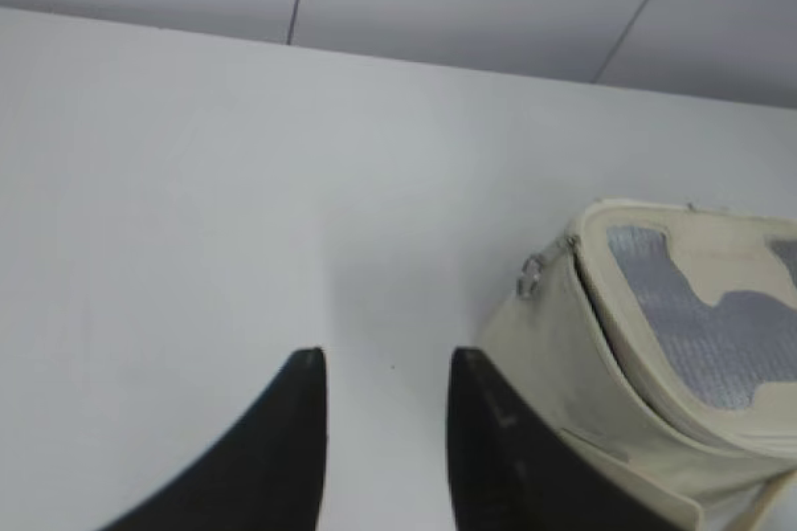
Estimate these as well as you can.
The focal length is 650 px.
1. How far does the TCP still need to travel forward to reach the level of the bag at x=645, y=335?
~17.8 cm
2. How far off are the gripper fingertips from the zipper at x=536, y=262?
~27.4 cm
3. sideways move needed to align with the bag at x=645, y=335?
12.8 cm right
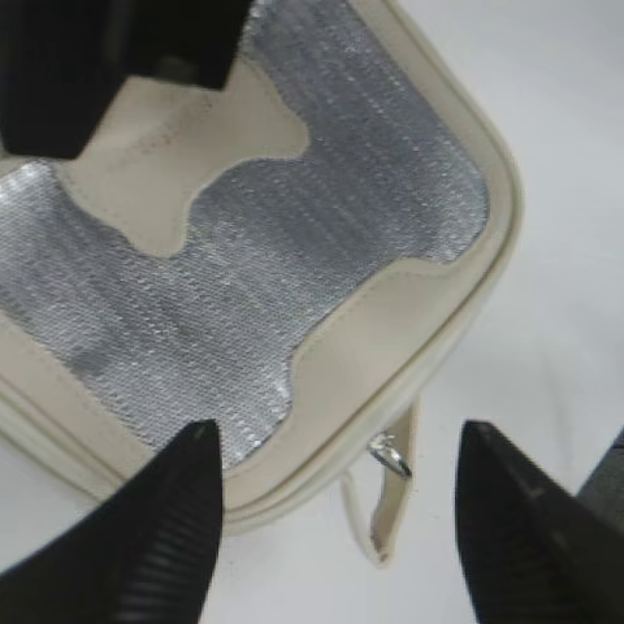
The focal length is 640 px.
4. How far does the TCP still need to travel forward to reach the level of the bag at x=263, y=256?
~8.1 cm
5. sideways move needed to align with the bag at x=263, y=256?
2.2 cm left
